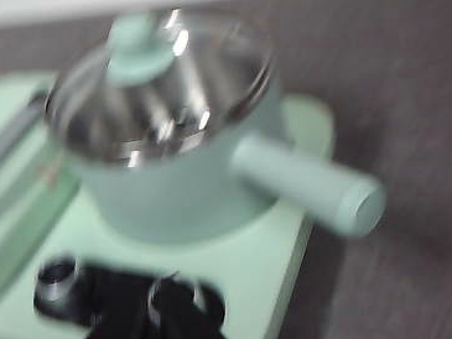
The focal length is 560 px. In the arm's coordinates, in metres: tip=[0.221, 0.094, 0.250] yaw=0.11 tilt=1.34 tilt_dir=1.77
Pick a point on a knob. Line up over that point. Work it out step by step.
Knob: pixel (139, 43)
Where the gripper would land: below the picture
Gap right in the picture ≈ -0.022 m
Gap up in the picture ≈ 0.239 m
Picture right, in the arm's axes = (cos(yaw), sin(yaw)) = (cos(0.11), sin(0.11)) = (0.994, 0.110)
Picture up, in the arm's axes = (-sin(yaw), cos(yaw)) = (-0.110, 0.994)
Move = gap right × picture right + gap up × picture up = -0.022 × (0.994, 0.110) + 0.239 × (-0.110, 0.994) = (-0.048, 0.235) m
Goal = tip + move = (0.221, 0.094) + (-0.048, 0.235) = (0.173, 0.329) m
Length of the move = √((-0.048)² + 0.235²) = 0.240 m
Lined up already (within 0.02 m)? 0.240 ≥ 0.02, so no
